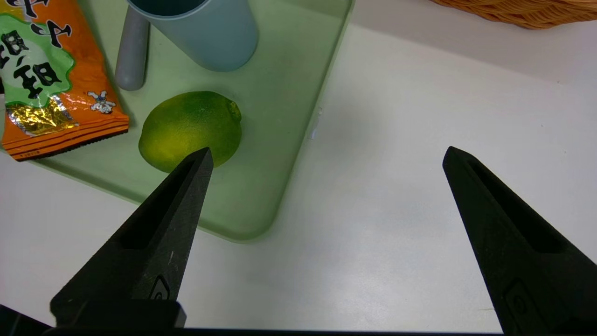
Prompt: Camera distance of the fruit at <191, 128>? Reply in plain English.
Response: The estimated depth of the fruit at <191, 128> from the camera is 0.226 meters.

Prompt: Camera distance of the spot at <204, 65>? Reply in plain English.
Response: The estimated depth of the spot at <204, 65> from the camera is 0.270 meters.

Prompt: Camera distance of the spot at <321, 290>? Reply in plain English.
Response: The estimated depth of the spot at <321, 290> from the camera is 0.271 meters.

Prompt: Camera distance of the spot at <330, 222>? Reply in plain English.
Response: The estimated depth of the spot at <330, 222> from the camera is 0.275 meters.

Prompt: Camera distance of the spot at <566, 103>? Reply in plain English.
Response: The estimated depth of the spot at <566, 103> from the camera is 0.267 meters.

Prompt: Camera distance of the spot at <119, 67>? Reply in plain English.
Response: The estimated depth of the spot at <119, 67> from the camera is 0.276 meters.

